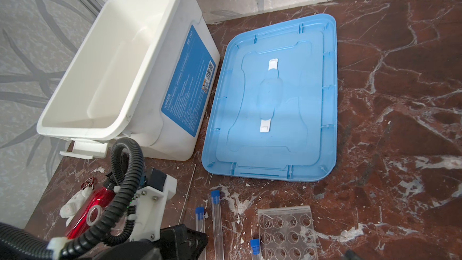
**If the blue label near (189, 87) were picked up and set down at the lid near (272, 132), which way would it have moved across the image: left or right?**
right

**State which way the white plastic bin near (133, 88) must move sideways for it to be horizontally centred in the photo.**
right

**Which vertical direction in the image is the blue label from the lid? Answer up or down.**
up

